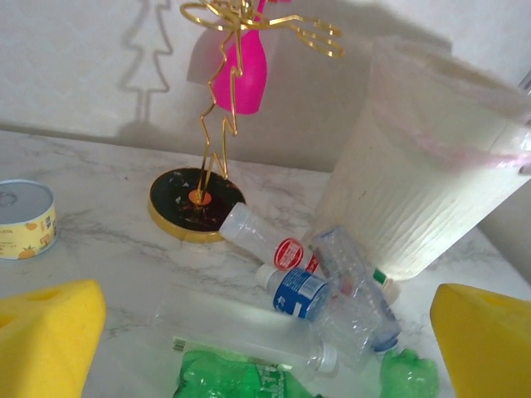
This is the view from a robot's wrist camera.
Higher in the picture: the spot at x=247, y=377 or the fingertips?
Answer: The fingertips.
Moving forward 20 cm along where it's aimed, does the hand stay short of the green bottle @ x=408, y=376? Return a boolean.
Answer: False
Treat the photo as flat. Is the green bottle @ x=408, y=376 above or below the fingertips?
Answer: Below.
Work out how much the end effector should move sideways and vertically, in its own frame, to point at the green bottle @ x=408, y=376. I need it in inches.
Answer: Right 6.1 in; down 10.8 in.
